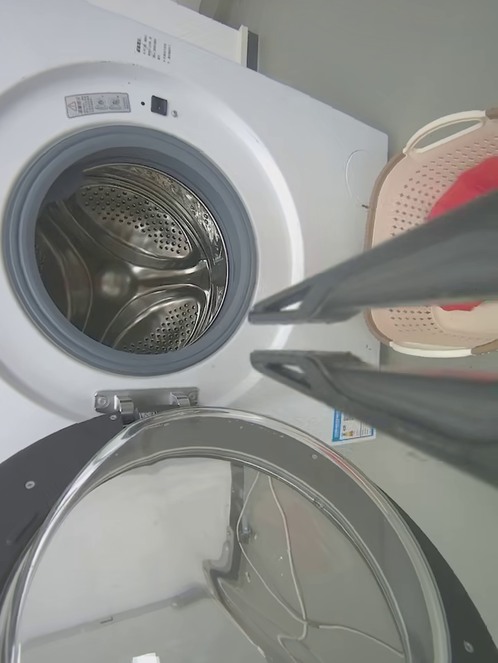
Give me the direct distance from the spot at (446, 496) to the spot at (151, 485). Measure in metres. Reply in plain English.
The distance is about 0.540 metres.

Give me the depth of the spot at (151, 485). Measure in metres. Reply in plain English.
The camera is 0.314 metres from the spot at (151, 485).

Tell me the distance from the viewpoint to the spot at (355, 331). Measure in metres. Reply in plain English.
It's 0.644 metres away.

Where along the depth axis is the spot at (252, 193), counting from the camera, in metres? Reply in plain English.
Looks like 0.548 metres.

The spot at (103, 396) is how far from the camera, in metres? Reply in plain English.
0.443 metres, roughly.

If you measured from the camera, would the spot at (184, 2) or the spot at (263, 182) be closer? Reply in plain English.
The spot at (263, 182) is closer to the camera.

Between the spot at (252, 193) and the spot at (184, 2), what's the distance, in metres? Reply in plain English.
~1.535 metres

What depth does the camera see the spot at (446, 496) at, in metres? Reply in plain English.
Around 0.596 metres.

